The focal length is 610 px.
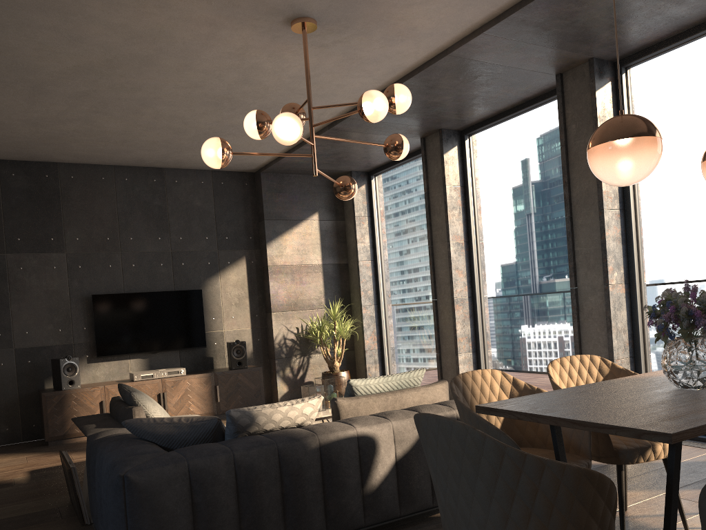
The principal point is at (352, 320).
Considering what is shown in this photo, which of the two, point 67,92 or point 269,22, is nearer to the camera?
point 269,22

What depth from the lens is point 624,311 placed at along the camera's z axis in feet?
16.2

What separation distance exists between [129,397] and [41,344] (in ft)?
12.0

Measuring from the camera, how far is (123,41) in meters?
4.05

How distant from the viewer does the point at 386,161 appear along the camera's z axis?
7760 millimetres

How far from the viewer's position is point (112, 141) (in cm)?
623

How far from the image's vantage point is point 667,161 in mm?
4665

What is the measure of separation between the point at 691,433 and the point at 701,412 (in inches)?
9.4

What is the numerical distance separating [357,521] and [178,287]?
5161 millimetres

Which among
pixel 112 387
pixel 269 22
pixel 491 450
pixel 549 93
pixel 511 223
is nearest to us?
pixel 491 450

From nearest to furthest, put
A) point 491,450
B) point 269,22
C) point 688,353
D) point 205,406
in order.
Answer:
point 491,450, point 688,353, point 269,22, point 205,406

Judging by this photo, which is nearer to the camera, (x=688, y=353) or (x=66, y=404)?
(x=688, y=353)

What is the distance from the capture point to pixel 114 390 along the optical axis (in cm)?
657

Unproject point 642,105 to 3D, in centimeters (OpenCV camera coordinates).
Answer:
(229, -170, 481)

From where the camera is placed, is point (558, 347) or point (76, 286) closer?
point (558, 347)

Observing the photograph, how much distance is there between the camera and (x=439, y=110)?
5.87m

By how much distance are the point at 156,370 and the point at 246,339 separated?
1283 millimetres

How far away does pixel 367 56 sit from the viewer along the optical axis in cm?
461

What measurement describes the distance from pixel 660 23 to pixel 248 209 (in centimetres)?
511

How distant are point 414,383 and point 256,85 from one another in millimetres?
2938

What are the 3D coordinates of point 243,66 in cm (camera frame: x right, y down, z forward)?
(-83, -192, 461)

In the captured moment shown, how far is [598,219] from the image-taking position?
16.1 ft

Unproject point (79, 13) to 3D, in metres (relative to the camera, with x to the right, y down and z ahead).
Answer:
(-1.64, -1.84, 3.65)
